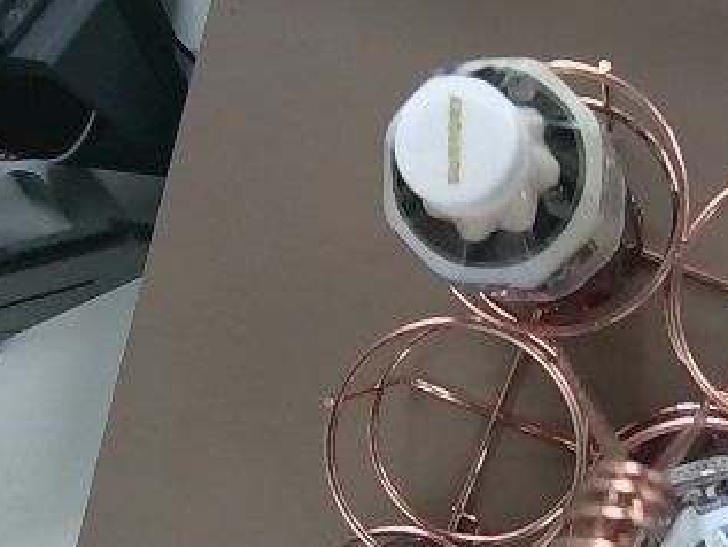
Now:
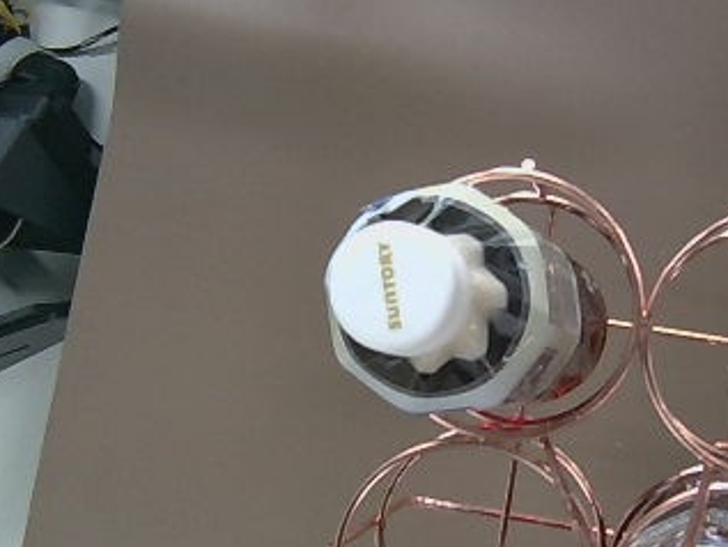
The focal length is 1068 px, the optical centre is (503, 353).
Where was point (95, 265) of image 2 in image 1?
[189, 171]
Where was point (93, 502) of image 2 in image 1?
[174, 474]
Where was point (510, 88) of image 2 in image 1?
out of view
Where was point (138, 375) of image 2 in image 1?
[240, 313]
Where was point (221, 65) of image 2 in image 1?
out of view
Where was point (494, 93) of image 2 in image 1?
out of view
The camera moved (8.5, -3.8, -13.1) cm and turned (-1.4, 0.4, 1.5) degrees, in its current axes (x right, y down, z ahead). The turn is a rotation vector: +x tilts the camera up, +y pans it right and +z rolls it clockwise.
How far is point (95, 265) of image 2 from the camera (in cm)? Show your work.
In image 1: (189, 171)
Lens distortion: small
Without the rotation = (189, 171) rotated by (1.4, -0.4, -1.5) degrees = (174, 152)
Shift in y = 152 − 265 = -113 px
Pixels from centre = 152 − 353 = -201 px
Depth = (focal length × move down − pixels from centre × move ahead) ÷ shift = (1068 × (-3.8) − (-201) × (-13.1)) ÷ (-113) = (-4058.4 − 2633.1) ÷ (-113) = -6691.5 ÷ (-113) = 59.2 cm
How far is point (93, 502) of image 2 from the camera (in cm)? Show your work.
In image 1: (174, 474)
Lens distortion: small
Without the rotation = (174, 474) rotated by (1.4, -0.4, -1.5) degrees = (170, 457)
Shift in x = 170 − 93 = 77 px
Pixels from centre = 170 − 503 = -333 px
Depth = (focal length × move right − pixels from centre × move ahead) ÷ shift = (1068 × 8.5 − (-333) × (-13.1)) ÷ 77 = (9078 − 4362.3) ÷ 77 = 4715.7 ÷ 77 = 61.2 cm
